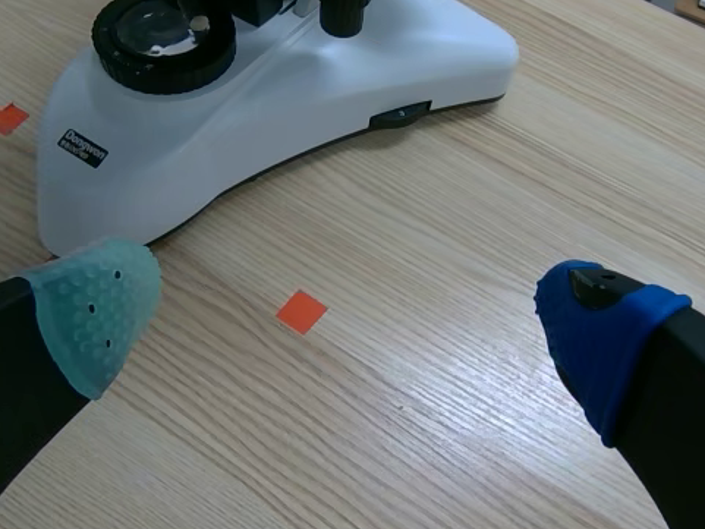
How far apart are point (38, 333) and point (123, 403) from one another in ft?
0.629

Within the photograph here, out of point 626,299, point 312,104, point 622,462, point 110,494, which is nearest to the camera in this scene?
point 626,299

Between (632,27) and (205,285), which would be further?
(632,27)

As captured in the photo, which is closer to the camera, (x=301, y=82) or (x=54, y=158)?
(x=54, y=158)

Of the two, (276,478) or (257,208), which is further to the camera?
(257,208)

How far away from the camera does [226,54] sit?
27.1cm

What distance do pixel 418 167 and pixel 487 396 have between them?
0.485ft

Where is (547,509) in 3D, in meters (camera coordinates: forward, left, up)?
(0.260, -0.091, -0.114)

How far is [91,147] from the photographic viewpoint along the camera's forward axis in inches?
10.74

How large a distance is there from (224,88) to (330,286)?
0.369 ft

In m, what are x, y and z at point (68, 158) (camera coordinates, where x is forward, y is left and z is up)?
(0.273, 0.131, 0.049)

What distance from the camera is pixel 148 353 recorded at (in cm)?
28.5

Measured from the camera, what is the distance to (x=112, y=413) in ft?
0.884

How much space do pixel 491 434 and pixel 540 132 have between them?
21.0 cm

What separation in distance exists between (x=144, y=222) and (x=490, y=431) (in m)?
0.197

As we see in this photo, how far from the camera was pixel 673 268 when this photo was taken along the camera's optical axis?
33.3cm

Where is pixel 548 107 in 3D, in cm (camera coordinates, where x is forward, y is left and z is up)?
(39.3, -13.7, 11.0)

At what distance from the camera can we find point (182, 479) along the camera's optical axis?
257 millimetres

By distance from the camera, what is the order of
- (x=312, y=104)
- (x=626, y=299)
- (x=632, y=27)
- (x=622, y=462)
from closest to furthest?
1. (x=626, y=299)
2. (x=622, y=462)
3. (x=312, y=104)
4. (x=632, y=27)

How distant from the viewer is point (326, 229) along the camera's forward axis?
32.8cm

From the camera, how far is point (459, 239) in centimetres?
33.2

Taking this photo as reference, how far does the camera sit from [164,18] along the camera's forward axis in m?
0.275

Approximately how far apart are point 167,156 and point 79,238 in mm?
61
